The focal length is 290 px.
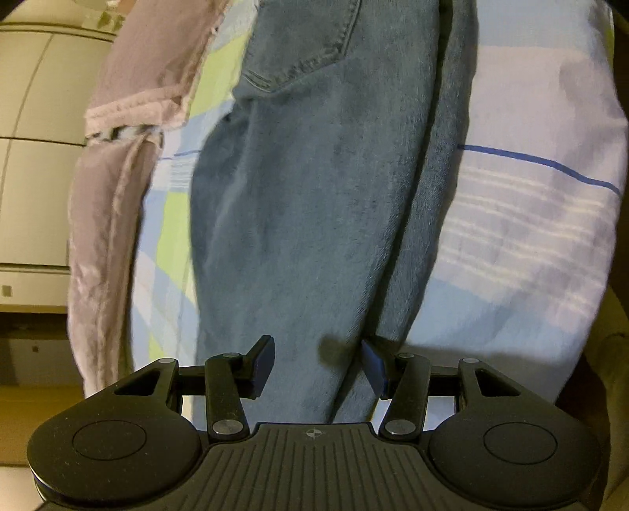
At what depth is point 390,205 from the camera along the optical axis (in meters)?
0.153

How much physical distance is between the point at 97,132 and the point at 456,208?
0.832 meters

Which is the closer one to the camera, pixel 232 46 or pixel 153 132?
pixel 232 46

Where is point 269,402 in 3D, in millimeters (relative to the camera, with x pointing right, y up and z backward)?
(-28, -87, -191)

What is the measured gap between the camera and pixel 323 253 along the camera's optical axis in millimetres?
167

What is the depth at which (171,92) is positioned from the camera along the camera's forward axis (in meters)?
0.427

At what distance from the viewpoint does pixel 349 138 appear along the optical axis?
15.5cm

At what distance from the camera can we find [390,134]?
15.0cm

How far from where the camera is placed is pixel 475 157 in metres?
0.131

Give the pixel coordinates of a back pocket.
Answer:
[302,43]

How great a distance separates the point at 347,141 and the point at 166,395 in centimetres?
15.5

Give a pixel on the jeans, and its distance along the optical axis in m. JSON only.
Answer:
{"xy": [314, 204], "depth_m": 0.172}

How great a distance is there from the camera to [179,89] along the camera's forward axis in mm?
423

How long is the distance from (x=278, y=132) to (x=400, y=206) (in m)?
0.115

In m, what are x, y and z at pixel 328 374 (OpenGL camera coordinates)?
(0.011, -0.055, -0.162)

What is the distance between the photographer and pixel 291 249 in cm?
18.4

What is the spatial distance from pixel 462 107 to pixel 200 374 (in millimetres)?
187

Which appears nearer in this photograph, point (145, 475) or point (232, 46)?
point (145, 475)

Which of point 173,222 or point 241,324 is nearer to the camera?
point 241,324
